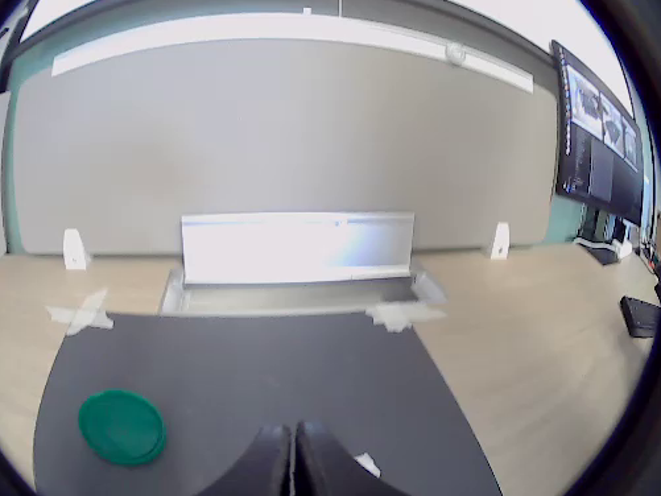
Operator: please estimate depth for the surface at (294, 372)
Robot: I'd estimate 319 mm.
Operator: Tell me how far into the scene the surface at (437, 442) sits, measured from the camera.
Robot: Estimated at 241 mm.
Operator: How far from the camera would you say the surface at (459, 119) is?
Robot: Around 469 mm.
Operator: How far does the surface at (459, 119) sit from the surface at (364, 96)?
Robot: About 147 mm, straight-line.
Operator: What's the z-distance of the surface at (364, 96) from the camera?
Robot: Somewhere near 432 mm.
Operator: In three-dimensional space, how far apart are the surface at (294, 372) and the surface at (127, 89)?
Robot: It comes to 383 mm.
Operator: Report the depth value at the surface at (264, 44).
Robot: Looks like 377 mm.
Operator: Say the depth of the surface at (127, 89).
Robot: About 358 mm.
